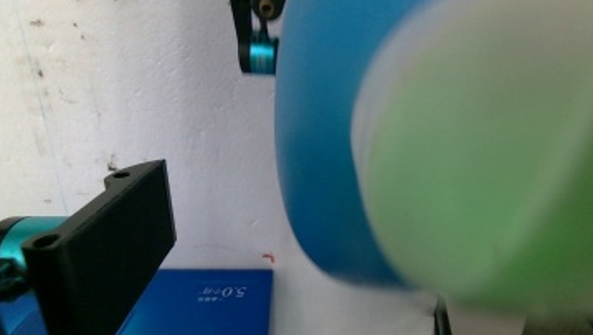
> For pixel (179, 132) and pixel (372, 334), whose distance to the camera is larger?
Probably pixel (372, 334).
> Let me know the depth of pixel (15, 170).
I'd estimate 10.3 inches.
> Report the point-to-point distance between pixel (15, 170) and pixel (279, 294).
Roughly 8.6 inches.
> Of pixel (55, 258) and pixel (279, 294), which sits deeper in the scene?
Pixel (279, 294), it's more distant.
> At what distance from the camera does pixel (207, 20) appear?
Approximately 9.1 inches.
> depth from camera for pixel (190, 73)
9.5 inches, roughly.
